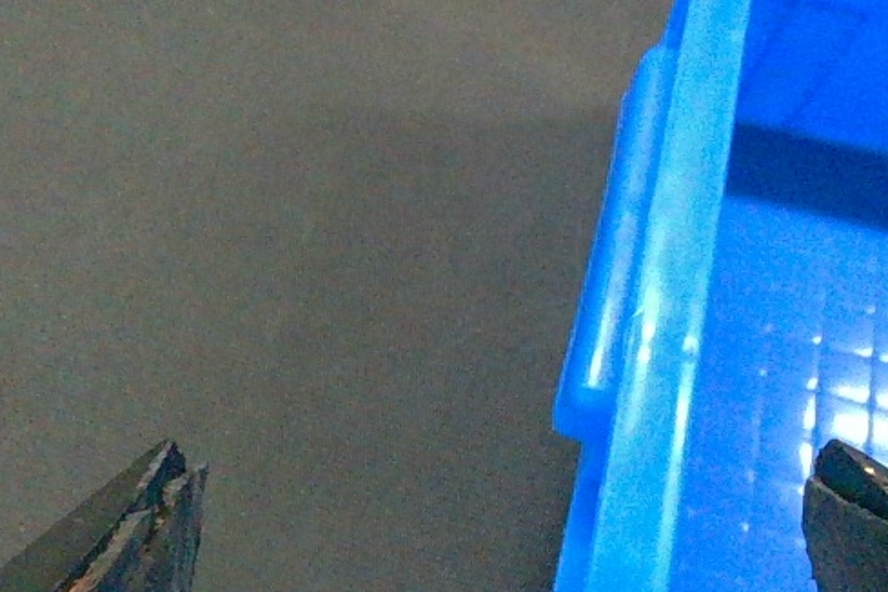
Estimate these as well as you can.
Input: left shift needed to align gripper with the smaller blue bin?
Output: No.
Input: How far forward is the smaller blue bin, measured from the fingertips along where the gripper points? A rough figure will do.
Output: ~212mm.
